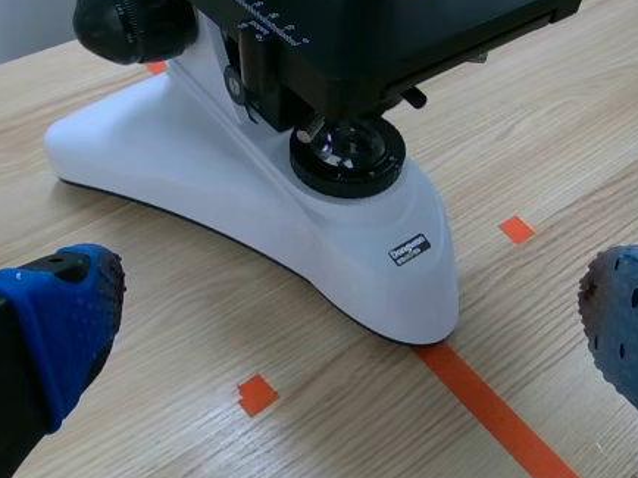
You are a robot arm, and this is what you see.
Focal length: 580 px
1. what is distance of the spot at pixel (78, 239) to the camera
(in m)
0.386
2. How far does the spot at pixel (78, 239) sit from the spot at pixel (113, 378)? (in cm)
11.2
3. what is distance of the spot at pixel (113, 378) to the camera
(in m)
0.321
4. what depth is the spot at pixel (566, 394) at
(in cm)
32.9
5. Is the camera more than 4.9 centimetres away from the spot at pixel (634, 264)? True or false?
true
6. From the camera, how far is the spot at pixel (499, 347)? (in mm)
347
